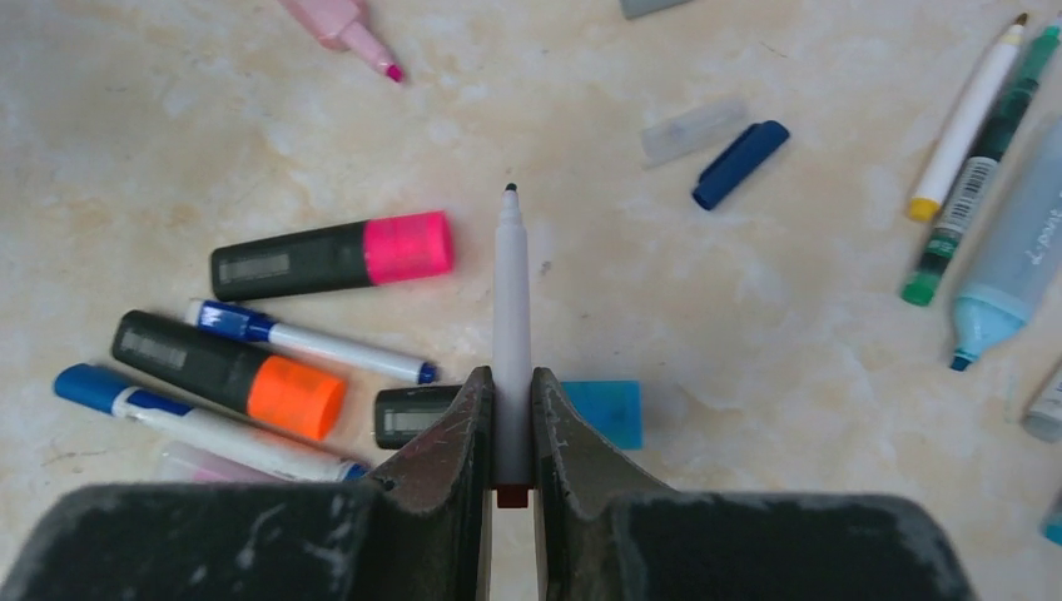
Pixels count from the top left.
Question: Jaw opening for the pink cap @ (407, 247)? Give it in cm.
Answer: 3.5 centimeters

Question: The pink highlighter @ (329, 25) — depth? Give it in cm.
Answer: Estimated at 23.1 centimeters.

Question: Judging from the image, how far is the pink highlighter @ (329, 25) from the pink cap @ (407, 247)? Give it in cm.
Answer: roughly 10.6 centimeters

